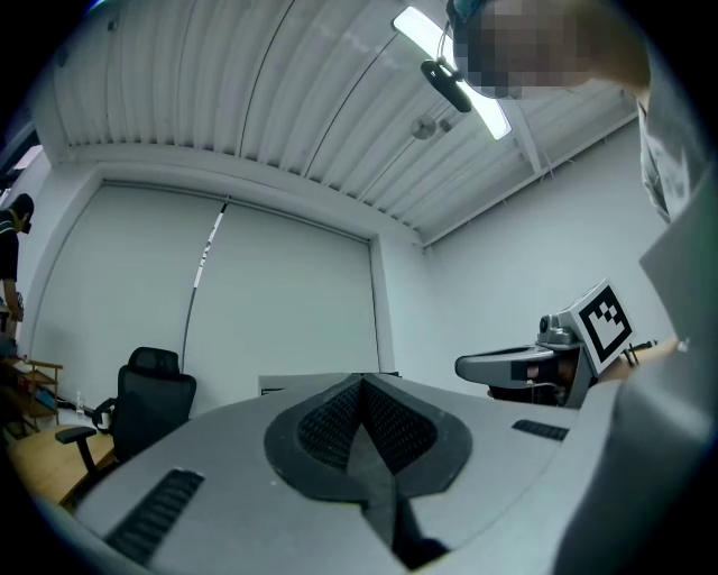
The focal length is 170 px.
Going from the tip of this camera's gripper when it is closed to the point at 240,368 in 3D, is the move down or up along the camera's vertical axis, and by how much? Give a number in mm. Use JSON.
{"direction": "down", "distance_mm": 552}

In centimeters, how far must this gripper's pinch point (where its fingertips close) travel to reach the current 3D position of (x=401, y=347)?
171.3

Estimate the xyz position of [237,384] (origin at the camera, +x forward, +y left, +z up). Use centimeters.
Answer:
(98.3, 88.7, -71.2)

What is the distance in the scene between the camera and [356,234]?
2153mm

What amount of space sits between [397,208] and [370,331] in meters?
1.67

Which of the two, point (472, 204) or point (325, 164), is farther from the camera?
point (472, 204)

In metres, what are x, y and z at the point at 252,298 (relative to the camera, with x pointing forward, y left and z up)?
(1.269, 0.873, -0.087)

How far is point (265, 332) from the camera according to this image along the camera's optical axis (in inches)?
48.59

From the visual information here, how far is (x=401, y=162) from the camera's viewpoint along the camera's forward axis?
1.54m

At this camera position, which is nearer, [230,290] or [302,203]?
[230,290]

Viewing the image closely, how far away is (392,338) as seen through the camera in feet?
5.42

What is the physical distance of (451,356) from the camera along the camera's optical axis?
2.01 metres

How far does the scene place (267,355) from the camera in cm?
118.5

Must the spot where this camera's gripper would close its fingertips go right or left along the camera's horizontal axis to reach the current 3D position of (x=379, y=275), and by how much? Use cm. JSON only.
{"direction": "right", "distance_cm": 24.6}

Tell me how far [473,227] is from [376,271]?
1577mm

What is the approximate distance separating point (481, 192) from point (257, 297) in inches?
113.85

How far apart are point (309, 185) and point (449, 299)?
231.6 centimetres

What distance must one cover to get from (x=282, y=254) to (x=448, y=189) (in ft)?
6.98

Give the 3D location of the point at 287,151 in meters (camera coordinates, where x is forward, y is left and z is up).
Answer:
(1.330, 0.697, 1.355)

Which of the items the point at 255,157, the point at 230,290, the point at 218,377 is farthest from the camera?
the point at 255,157

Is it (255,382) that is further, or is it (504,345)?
(504,345)

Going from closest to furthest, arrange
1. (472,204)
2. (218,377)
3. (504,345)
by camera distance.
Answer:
(218,377) → (504,345) → (472,204)

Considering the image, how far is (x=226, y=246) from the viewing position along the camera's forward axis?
1.26 meters

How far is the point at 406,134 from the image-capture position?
4.108 ft

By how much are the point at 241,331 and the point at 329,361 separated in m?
0.78

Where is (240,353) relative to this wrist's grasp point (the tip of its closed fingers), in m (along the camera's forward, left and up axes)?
(0.970, 0.896, -0.442)

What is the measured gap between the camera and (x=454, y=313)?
6.924 ft
